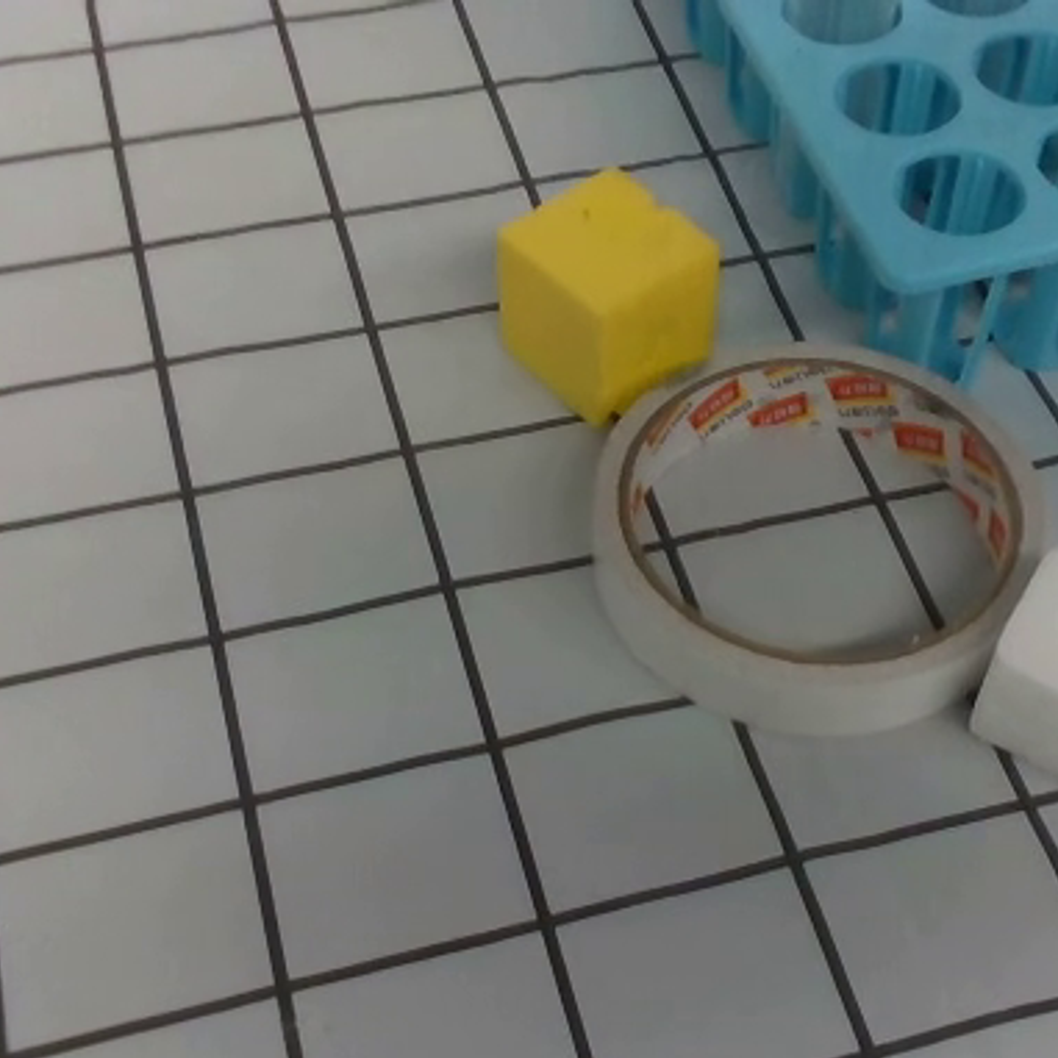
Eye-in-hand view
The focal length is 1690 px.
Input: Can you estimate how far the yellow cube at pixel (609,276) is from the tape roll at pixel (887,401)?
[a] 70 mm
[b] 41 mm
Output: a
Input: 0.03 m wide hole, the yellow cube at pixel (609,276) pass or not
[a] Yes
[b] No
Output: b
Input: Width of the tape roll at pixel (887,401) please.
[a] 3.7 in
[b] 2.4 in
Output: a
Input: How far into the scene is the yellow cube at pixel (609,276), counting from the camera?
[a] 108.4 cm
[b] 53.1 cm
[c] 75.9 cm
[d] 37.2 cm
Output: d
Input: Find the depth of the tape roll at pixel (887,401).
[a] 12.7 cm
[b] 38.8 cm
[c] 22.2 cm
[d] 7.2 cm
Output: b
